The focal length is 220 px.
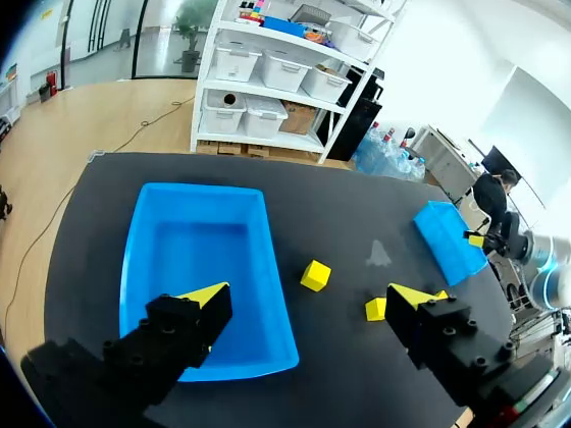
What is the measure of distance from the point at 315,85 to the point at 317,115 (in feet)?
2.120

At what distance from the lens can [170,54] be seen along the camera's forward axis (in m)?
1.898

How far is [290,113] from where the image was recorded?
5.162 ft

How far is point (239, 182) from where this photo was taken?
1.287 ft

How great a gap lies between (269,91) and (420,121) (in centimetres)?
221.5

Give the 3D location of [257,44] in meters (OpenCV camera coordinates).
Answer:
(-0.266, -1.346, 1.312)

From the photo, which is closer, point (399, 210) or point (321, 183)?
point (321, 183)

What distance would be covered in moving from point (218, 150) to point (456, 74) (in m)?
3.053

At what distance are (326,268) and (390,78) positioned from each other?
2.390m

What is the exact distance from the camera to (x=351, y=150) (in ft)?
6.266

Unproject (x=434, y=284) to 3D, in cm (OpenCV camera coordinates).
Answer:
(33.5, 16.6, 38.3)

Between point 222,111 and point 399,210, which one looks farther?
point 222,111

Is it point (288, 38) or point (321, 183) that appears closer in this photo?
point (321, 183)

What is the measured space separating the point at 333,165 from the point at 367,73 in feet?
2.919

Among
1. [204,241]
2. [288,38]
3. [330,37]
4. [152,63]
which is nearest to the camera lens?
[204,241]

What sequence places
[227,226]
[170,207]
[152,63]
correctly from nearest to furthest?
[170,207]
[227,226]
[152,63]

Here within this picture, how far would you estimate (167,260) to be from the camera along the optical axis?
25.7 centimetres

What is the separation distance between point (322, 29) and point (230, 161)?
1374 millimetres

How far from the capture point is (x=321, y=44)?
3.696 ft

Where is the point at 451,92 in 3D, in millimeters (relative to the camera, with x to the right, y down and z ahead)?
(2210, -1674, 1911)

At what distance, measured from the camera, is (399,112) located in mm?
2136

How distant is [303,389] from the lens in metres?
0.201

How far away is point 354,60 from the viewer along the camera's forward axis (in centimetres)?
113.6
